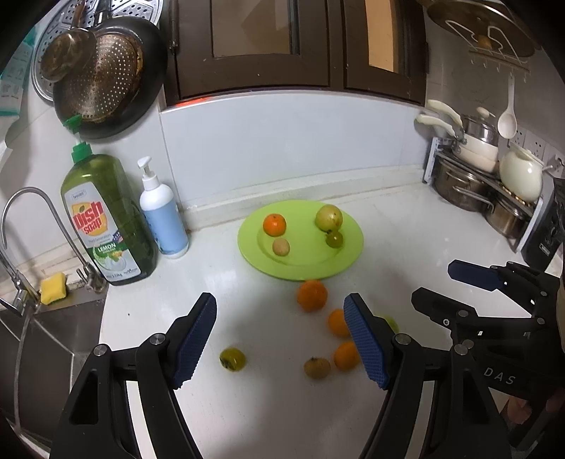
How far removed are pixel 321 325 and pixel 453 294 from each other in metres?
0.240

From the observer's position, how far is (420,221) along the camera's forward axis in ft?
1.413

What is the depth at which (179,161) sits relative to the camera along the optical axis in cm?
35.3

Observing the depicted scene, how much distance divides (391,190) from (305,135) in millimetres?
310

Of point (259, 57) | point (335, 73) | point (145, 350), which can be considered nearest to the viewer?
point (145, 350)

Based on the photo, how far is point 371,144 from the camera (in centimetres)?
47.3

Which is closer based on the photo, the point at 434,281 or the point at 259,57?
the point at 434,281

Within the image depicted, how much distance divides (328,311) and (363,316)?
199mm

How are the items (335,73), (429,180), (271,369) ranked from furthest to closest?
1. (429,180)
2. (335,73)
3. (271,369)

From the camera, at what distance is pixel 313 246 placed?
37.2 cm

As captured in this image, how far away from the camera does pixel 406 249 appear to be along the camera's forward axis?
1.188ft

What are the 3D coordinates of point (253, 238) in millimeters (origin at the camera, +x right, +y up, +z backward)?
(-46, 2, -382)

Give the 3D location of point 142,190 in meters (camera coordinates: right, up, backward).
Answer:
(-0.266, 0.094, -0.353)

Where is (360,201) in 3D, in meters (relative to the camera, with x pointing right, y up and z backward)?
(0.199, 0.094, -0.502)

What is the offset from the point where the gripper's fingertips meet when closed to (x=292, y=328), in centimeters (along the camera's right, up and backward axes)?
(1.7, -7.9, -13.0)

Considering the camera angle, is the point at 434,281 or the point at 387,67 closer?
the point at 434,281

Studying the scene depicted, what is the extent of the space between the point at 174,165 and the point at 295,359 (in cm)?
37.4

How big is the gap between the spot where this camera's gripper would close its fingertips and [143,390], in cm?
9.6

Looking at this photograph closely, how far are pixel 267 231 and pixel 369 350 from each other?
1.057 feet

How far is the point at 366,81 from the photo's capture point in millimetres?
422

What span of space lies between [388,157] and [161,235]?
1.890ft

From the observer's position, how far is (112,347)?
0.220 m

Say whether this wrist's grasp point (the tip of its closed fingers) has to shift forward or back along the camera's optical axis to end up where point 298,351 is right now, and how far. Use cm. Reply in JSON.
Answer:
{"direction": "forward", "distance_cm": 10.4}

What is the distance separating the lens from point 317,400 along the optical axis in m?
0.185

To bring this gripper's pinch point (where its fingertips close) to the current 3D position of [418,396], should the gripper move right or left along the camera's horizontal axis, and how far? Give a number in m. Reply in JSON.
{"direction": "right", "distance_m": 0.043}

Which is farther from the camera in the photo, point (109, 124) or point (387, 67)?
point (387, 67)

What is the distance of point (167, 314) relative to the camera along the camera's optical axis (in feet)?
0.903
